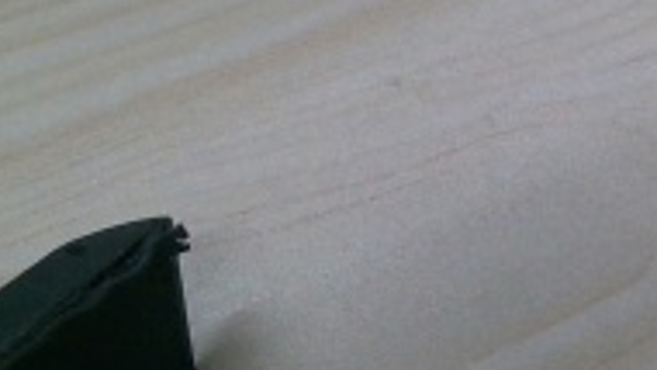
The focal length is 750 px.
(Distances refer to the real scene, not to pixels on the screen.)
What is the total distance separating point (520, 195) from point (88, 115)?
6.7 centimetres

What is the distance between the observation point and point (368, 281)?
10.3cm

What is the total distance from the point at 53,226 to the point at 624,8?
9.3 centimetres

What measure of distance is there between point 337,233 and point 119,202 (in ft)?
0.106

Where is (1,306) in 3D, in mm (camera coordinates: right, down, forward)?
(-28, 11, 73)

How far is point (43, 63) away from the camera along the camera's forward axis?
0.432 feet

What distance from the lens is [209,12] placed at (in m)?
0.131

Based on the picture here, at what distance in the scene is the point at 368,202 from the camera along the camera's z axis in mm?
109

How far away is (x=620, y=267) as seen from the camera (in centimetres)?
9.7

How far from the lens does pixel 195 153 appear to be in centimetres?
11.8

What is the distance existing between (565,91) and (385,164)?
1.18 inches

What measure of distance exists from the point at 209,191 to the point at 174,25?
0.032 meters

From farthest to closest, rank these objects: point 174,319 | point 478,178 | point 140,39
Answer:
point 140,39, point 478,178, point 174,319

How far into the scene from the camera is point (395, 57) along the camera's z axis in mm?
120

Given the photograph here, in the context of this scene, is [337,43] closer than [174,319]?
No

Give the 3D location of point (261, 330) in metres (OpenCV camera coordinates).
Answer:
(-0.008, 0.019, 0.103)

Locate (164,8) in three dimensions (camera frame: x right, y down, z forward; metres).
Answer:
(-0.026, -0.029, 0.133)

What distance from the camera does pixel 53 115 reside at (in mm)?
126

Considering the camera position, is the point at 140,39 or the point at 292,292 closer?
the point at 292,292

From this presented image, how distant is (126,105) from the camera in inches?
4.91

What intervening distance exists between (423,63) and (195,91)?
36 millimetres

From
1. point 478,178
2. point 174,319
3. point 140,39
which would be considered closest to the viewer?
point 174,319
